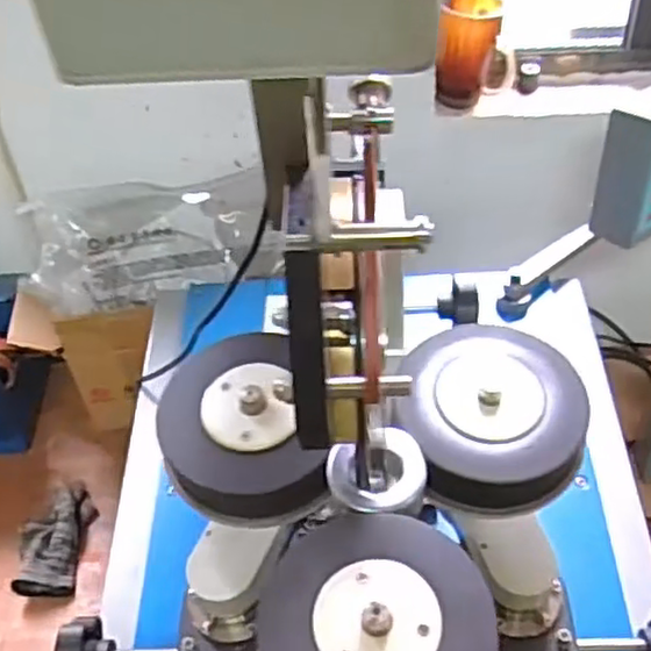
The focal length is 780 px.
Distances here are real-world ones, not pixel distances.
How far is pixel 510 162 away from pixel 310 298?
2.081 feet

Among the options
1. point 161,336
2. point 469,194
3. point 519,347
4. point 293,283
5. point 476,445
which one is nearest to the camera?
point 293,283

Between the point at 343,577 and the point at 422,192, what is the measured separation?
646 mm

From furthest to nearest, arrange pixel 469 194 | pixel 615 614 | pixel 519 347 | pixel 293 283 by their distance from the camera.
pixel 469 194 → pixel 615 614 → pixel 519 347 → pixel 293 283

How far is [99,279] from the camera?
976 millimetres

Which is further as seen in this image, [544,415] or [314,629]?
[544,415]

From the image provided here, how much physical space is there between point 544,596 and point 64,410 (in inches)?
31.66

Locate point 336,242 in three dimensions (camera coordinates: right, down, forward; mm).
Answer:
(4, -32, 305)

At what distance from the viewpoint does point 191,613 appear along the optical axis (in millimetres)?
593

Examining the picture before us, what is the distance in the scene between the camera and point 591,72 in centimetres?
98.2

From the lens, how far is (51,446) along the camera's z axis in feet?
3.603

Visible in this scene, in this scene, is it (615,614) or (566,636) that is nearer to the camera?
(566,636)

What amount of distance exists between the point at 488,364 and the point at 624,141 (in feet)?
1.279

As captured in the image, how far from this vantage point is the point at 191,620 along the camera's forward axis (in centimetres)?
59.1

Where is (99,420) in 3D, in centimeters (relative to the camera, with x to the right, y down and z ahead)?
(-31.2, 13.1, 107.0)

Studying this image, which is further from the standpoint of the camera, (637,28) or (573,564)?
(637,28)

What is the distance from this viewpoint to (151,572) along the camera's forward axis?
27.24 inches

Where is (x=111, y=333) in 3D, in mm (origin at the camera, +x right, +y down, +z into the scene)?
(-267, 10, 969)

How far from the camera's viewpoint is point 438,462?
49.9 centimetres

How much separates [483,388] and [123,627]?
381 millimetres

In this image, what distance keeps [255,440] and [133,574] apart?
10.77 inches

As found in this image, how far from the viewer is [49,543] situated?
0.931m

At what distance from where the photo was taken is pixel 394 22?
0.709 ft
